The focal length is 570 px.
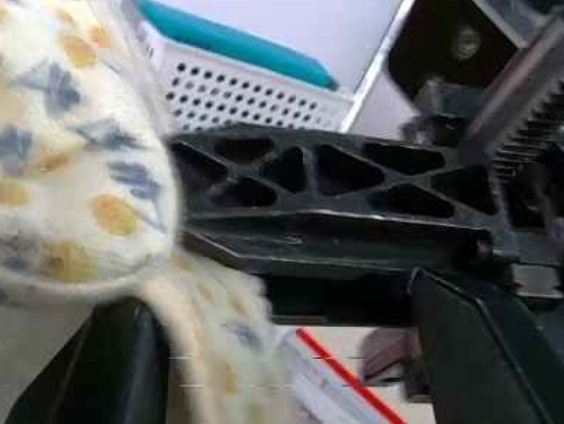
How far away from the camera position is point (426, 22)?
0.151 metres

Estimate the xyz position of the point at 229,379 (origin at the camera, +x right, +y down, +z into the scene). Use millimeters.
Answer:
(-8, 25, 82)

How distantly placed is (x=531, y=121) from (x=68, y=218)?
83 mm

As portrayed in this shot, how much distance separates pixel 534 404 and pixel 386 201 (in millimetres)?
47

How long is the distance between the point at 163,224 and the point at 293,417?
0.136ft

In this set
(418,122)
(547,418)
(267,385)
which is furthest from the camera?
(418,122)

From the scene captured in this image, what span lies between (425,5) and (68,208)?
0.116 metres

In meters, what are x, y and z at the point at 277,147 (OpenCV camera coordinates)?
(-0.001, -0.012, 0.107)

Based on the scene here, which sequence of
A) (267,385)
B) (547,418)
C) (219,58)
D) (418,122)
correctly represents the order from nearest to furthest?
(547,418) → (267,385) → (418,122) → (219,58)

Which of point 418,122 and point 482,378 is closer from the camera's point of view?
point 482,378

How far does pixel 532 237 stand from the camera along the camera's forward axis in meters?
0.111

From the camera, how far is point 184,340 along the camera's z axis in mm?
76

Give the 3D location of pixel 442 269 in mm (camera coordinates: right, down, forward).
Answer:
(30, 11, 106)

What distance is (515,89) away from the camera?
4.31 inches

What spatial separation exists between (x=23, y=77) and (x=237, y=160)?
0.046m

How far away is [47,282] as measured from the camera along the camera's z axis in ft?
0.217

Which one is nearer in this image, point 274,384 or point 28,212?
point 28,212

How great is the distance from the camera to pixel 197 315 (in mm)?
80

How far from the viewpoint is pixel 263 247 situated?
0.095 meters

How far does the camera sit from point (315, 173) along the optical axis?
104 mm

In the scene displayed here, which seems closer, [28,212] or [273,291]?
[28,212]

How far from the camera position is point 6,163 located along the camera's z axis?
0.065m

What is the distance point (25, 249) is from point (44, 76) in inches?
0.89
